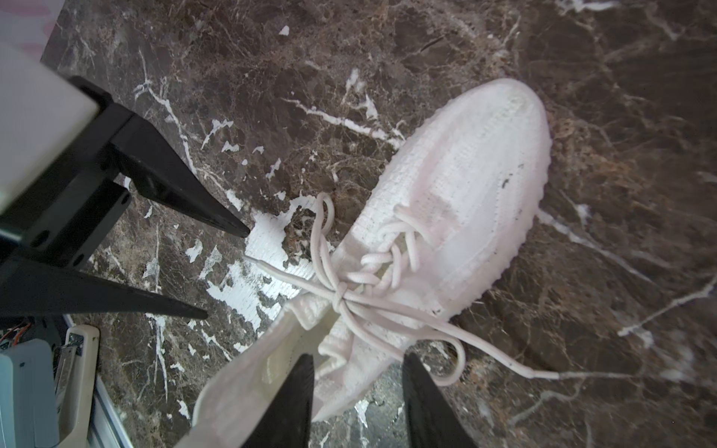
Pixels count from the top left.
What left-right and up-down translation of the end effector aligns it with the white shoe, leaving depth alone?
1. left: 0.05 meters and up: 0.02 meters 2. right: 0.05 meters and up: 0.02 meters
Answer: 2
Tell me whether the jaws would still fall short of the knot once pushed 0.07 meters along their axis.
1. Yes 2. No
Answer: 2
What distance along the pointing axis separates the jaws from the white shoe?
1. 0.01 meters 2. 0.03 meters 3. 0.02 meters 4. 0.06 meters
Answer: 4
